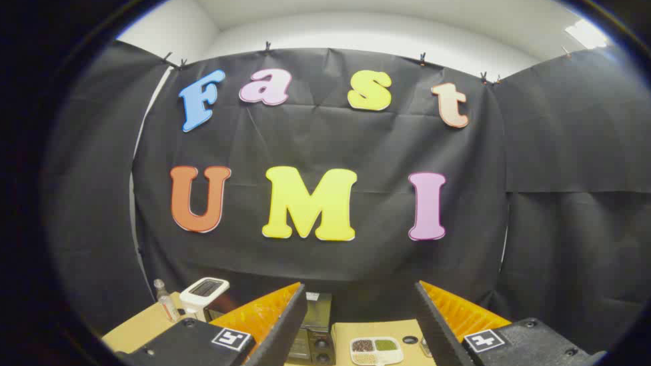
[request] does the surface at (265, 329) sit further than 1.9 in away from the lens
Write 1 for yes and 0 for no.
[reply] 1
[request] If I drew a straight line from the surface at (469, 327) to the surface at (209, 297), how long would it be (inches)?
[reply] 28.5 in
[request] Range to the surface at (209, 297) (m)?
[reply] 0.515 m
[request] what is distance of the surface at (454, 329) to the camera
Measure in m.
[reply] 0.062 m
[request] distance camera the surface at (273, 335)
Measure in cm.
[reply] 7.3 cm
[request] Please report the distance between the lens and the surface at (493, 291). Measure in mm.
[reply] 654 mm
